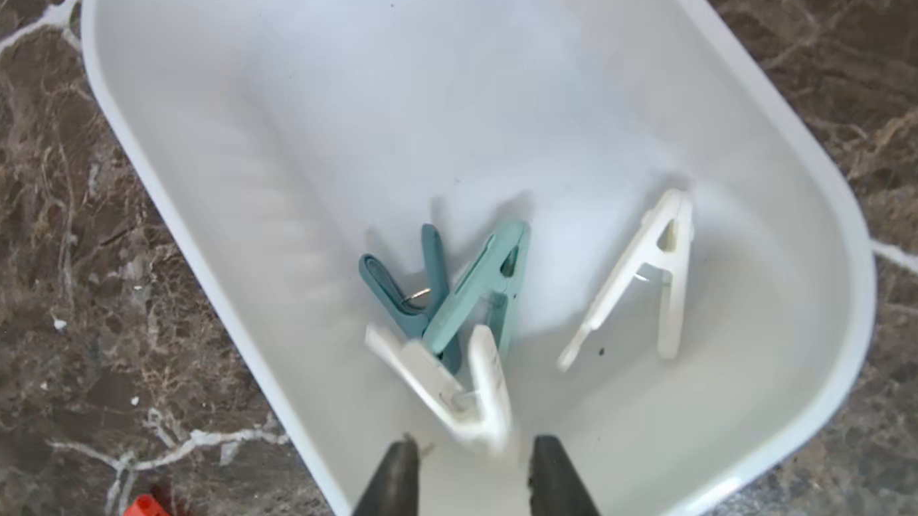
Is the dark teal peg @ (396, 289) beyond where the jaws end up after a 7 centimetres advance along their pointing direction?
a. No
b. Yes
b
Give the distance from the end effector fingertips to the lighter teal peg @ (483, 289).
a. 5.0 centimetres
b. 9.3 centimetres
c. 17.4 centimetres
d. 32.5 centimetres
b
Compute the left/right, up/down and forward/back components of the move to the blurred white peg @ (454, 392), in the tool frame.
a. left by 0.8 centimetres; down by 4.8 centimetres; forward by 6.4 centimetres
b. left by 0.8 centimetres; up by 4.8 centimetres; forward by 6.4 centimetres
a
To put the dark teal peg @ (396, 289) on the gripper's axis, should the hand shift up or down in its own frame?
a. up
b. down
b
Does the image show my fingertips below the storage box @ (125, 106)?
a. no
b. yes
b
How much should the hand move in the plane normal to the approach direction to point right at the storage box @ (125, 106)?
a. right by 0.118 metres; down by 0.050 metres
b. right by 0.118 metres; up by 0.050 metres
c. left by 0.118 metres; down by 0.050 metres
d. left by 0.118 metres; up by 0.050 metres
d
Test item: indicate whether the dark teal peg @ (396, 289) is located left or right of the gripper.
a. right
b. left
b
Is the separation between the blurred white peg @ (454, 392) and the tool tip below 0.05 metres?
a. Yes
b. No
b
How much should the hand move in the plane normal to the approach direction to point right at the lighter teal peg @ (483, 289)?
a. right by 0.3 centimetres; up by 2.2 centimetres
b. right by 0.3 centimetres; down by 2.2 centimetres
b
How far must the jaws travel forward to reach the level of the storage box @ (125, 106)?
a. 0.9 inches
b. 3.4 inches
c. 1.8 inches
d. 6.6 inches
b
